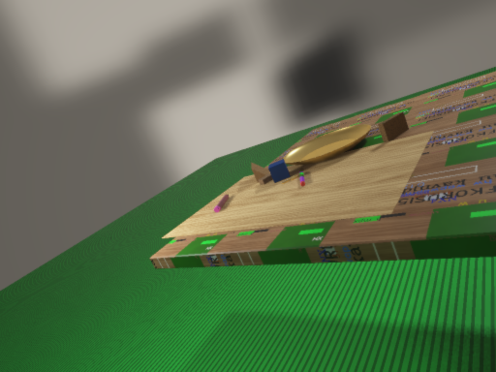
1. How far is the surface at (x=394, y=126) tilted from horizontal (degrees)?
90 degrees
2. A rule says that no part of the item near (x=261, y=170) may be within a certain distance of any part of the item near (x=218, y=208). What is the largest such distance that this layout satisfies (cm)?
8.8 cm
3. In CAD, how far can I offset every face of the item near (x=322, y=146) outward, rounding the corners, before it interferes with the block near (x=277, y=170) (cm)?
0.8 cm
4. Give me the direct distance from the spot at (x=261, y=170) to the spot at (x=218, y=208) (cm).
20.2 cm
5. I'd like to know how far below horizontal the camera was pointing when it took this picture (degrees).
13 degrees
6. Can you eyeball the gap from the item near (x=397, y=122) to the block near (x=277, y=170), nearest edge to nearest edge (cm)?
23.5 cm
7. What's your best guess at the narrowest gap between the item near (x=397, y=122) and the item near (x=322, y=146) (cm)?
4.4 cm
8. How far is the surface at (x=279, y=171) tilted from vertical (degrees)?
0 degrees
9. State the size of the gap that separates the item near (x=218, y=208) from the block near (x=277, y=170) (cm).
13.0 cm
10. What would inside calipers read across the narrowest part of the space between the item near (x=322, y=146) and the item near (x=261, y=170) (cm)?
5.5 cm
